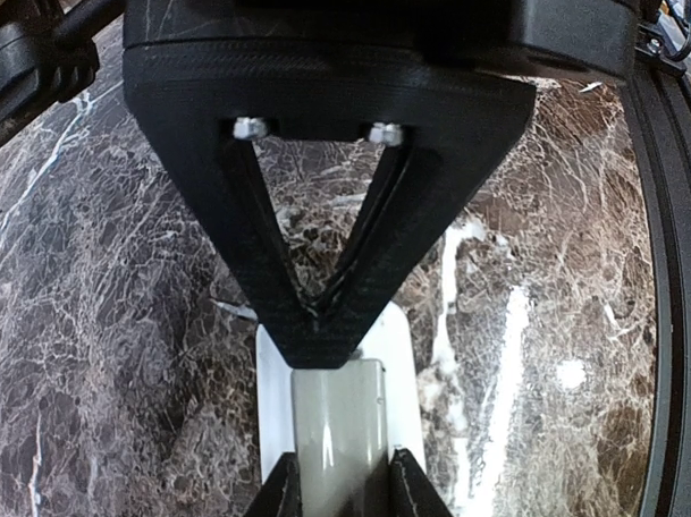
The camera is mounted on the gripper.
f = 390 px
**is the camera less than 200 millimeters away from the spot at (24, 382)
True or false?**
True

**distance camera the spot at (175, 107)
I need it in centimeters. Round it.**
5 centimeters

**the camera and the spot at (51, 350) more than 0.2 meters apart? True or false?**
False

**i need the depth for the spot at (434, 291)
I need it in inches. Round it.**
6 inches

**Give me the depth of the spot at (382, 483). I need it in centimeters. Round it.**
9 centimeters

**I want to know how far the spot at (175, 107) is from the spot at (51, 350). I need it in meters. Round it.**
0.15 meters

